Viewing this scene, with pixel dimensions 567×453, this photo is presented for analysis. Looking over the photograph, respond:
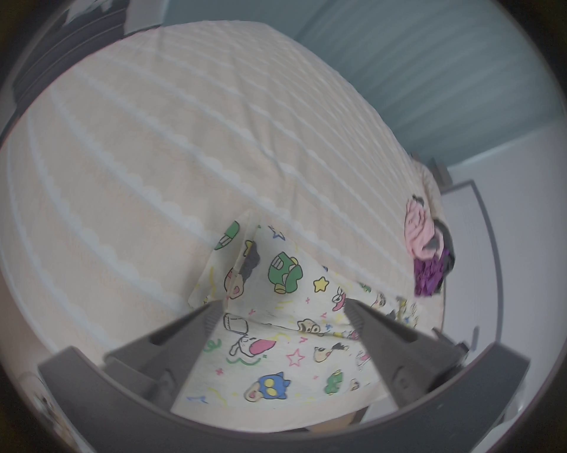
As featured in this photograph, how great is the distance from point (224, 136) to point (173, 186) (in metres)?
0.103

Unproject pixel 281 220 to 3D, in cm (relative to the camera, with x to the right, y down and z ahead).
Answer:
(-0.1, -0.8, 20.8)

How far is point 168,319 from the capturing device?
11.5 centimetres

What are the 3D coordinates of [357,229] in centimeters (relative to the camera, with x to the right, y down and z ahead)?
(15.1, 0.5, 29.1)

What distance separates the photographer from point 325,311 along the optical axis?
198 millimetres

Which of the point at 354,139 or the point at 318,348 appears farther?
the point at 354,139

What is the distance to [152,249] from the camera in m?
0.124

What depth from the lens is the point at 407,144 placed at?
3.551 ft

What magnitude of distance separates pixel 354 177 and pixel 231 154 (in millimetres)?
282

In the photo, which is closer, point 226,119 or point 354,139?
point 226,119

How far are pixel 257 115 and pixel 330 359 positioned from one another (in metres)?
0.411

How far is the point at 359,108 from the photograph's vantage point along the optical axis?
57.2cm

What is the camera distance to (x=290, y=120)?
274mm

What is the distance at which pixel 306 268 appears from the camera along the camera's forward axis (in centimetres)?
18.7

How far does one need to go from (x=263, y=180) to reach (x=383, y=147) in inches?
26.02

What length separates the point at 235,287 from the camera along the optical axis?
0.429ft

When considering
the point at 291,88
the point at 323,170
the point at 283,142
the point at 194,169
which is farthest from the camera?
the point at 291,88

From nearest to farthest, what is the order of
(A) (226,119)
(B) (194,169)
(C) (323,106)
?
(B) (194,169) < (A) (226,119) < (C) (323,106)

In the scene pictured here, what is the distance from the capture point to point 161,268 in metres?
0.125

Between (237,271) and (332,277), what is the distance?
0.136m

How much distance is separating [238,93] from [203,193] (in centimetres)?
22.3

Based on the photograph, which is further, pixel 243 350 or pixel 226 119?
pixel 226 119

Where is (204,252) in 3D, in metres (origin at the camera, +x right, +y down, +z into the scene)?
(-0.083, 0.028, 0.151)
